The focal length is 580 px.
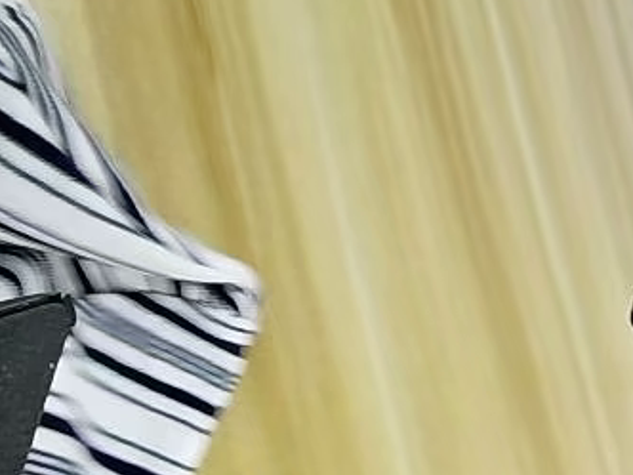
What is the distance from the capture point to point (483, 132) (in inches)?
12.97

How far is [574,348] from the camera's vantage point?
1.130 ft

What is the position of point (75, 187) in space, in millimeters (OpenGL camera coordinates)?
(-59, 12, -149)

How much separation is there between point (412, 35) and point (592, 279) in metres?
0.21

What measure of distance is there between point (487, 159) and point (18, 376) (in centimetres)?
28.2

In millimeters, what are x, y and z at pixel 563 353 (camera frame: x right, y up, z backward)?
(148, -69, -332)

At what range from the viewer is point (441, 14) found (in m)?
0.33

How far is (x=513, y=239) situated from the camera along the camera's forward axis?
0.32 meters

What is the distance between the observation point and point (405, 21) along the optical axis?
299 mm

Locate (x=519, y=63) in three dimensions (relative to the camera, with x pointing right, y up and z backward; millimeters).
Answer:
(136, 116, -386)

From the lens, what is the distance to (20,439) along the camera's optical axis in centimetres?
8.7

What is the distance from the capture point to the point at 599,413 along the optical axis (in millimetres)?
347

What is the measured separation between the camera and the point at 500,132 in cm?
34.2

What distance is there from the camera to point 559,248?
0.36 m

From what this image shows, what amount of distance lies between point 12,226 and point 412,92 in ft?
0.66
